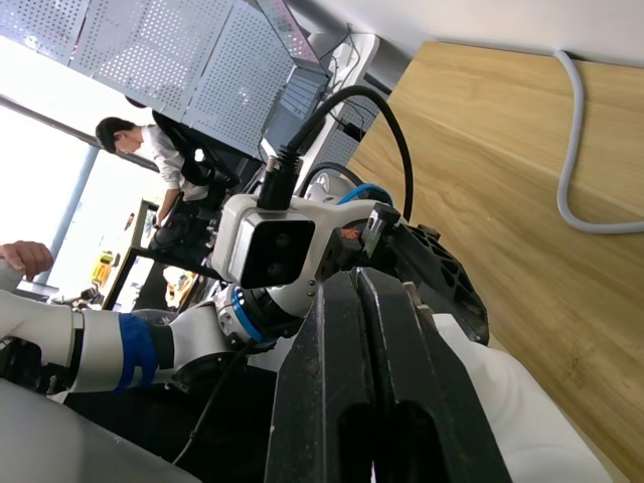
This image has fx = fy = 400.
Compute the depth of pixel (585, 111) in camera coordinates. Answer in m. Leave out the unit.
Answer:
0.345
Tell me the distance from the viewpoint to pixel (267, 52). Answer in m. Leave out the unit.
Answer:
1.321
What's the depth of pixel (564, 355) in this frame in m? Leave out the unit.
Answer:
0.293
